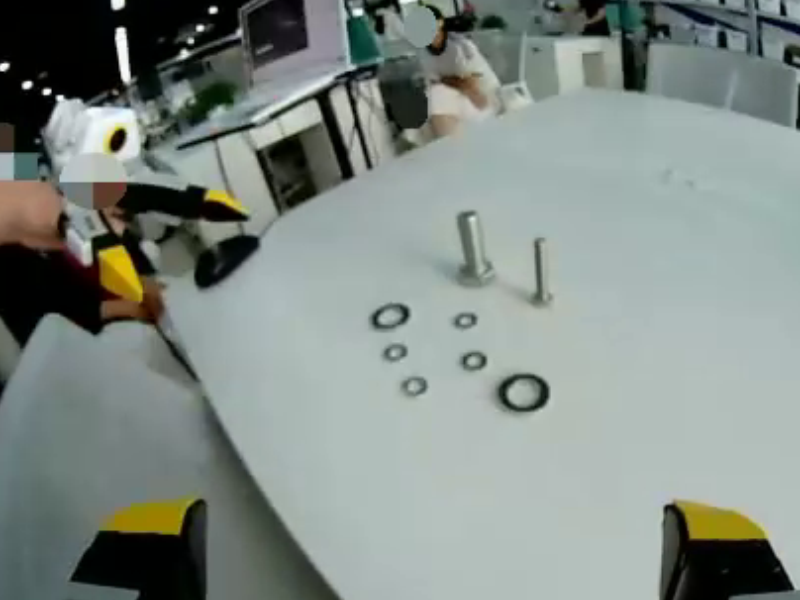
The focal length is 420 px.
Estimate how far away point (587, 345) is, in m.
0.30
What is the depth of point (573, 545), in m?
0.19
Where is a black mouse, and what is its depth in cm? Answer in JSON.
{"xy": [216, 262], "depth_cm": 50.3}
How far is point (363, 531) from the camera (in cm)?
22.9
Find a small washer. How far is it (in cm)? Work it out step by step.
Location: (539, 400)
Opposite edges: (500, 396), (549, 389)
Size in pixels = √((549 - 500)² + (396 - 389)²) = 49 px
Actual size ≈ 3.5 cm
Depth = focal length × actual size / size in pixels = 420 × 3.5 / 49 = 30.0 cm
